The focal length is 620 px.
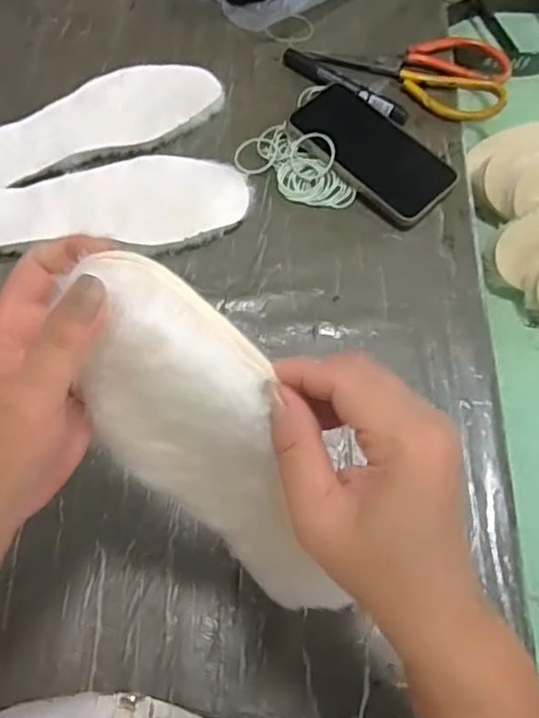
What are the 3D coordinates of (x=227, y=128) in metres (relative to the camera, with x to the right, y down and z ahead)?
(-0.043, -0.228, 0.606)

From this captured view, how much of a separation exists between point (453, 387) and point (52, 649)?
357 mm

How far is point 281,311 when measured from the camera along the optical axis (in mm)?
534

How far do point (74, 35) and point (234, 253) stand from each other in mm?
330

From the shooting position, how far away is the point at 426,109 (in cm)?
61.9

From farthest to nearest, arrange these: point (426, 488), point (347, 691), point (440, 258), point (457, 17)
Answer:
1. point (457, 17)
2. point (440, 258)
3. point (347, 691)
4. point (426, 488)

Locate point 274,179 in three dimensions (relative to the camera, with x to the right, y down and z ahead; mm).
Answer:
(4, -168, 581)

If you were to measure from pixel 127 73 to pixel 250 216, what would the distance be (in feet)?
0.66

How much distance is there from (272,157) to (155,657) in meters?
0.44

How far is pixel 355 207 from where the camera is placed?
57.3 centimetres

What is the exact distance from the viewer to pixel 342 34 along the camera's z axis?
2.167 feet

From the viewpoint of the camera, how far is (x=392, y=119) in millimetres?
609

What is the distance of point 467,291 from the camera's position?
1.779 feet

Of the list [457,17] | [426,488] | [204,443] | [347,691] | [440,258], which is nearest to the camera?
[426,488]

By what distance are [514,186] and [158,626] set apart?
49.1 cm

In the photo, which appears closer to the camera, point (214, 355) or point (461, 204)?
point (214, 355)

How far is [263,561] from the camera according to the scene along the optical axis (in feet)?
1.29

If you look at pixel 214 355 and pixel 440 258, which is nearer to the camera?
pixel 214 355

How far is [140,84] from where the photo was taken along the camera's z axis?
0.60 metres

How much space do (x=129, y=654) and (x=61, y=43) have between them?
0.60m

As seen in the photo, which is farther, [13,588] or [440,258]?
[440,258]

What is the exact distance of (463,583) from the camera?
25.6cm

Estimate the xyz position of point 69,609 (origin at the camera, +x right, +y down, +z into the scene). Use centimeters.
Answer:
(-14.4, 17.9, 43.5)
